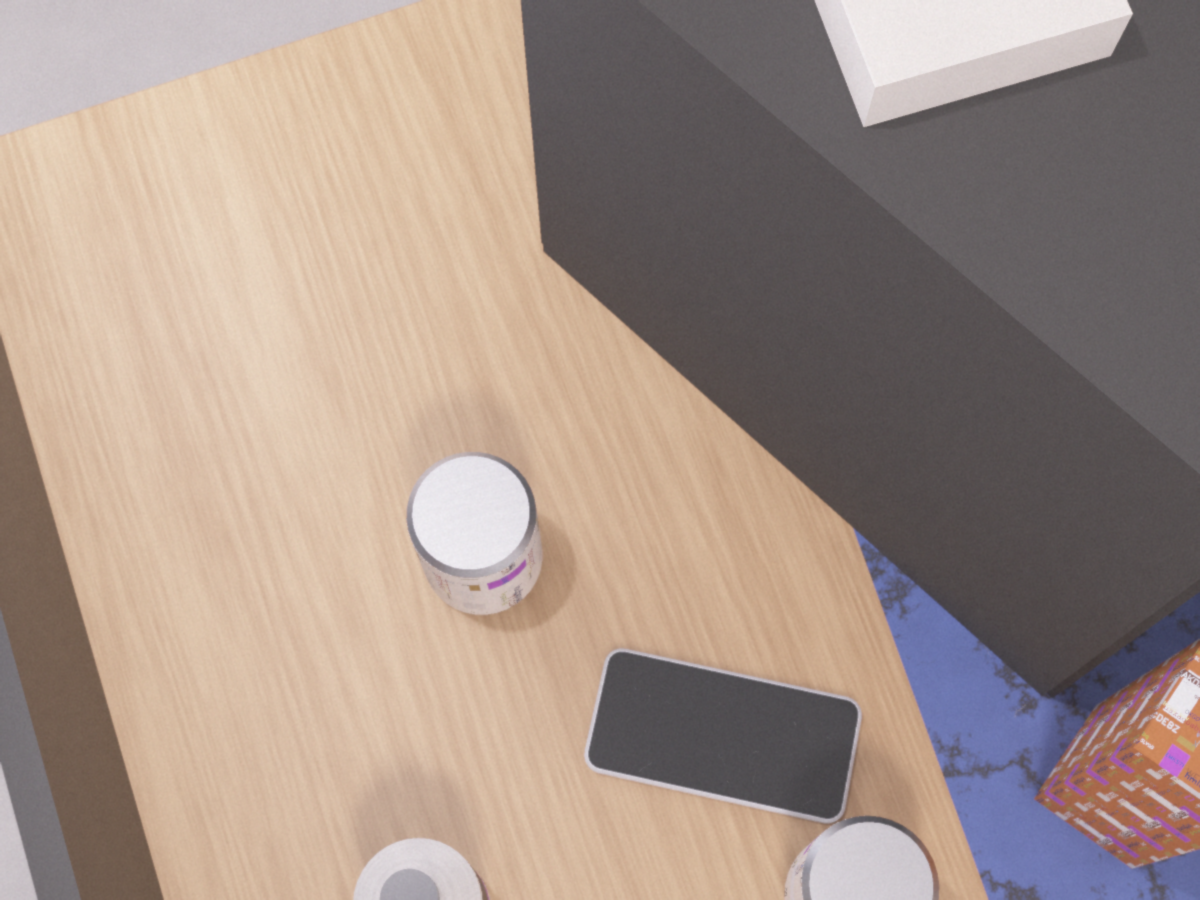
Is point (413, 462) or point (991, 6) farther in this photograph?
point (413, 462)

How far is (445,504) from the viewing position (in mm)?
1080

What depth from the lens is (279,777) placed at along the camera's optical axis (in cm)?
114.5

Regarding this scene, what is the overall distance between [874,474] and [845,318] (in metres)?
0.169

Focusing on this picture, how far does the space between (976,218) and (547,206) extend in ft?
1.338

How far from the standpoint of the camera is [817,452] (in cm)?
112.6

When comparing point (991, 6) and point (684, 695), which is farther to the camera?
point (684, 695)

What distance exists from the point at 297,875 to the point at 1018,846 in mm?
427

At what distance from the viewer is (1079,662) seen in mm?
1057

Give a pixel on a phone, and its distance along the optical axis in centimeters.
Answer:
[724,735], 114.3 centimeters

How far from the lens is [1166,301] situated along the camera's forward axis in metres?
0.792

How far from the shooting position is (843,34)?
80.2 cm

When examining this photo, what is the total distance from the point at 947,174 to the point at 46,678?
0.547m

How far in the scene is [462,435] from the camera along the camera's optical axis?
1.206 metres

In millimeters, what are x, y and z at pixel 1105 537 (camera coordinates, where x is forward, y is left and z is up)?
(894, -237, -41)

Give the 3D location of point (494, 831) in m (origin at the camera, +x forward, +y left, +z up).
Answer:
(1.136, 0.063, -0.227)

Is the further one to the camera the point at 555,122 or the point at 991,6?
the point at 555,122

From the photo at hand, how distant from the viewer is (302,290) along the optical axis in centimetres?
123.5
